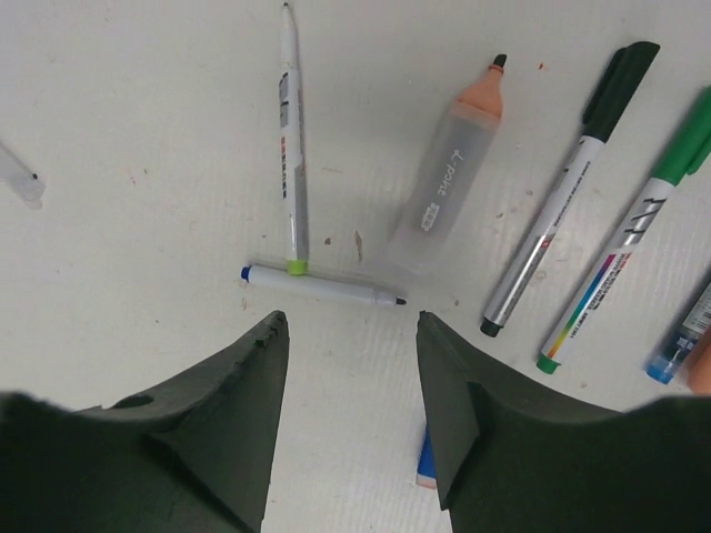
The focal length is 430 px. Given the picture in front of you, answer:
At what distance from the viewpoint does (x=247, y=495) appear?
9.3 centimetres

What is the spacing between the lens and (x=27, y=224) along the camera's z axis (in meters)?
0.260

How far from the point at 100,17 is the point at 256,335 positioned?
21.7 cm

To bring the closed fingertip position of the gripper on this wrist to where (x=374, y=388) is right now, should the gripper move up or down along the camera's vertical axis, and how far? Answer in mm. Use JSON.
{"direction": "down", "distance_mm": 47}

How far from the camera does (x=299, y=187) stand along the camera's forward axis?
21.8 centimetres

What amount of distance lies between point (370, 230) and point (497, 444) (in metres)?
0.160

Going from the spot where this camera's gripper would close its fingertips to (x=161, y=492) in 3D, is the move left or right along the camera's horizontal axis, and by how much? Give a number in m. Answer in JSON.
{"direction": "left", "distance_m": 0.025}

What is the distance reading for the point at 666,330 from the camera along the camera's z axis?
20.0 centimetres

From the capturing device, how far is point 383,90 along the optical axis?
20.6cm

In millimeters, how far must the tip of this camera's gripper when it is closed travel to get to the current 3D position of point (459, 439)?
66

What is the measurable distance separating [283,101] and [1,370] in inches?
10.24

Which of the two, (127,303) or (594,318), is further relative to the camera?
(127,303)

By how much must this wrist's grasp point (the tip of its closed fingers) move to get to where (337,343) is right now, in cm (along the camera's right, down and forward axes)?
(-0.9, 2.2, 8.4)

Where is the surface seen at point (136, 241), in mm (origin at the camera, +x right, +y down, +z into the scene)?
(-127, -16, 247)

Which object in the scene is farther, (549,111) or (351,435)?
(351,435)

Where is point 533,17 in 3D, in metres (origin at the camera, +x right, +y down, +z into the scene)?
(0.078, -0.111, 0.188)

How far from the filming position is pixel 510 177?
20.2 cm

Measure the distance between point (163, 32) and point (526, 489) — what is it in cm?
25.6

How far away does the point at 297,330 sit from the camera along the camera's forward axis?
23.7 cm

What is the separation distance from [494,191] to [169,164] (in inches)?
6.76

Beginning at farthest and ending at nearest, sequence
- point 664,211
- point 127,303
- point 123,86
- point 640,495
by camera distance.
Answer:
point 127,303
point 123,86
point 664,211
point 640,495

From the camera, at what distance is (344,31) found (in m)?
0.205

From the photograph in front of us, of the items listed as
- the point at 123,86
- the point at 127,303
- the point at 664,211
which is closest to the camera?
the point at 664,211

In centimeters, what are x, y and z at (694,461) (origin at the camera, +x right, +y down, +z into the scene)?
(2.6, 1.5, 3.3)

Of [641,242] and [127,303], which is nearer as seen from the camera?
[641,242]

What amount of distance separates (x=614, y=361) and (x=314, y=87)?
19.8 centimetres

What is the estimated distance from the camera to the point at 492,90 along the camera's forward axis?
0.617 feet
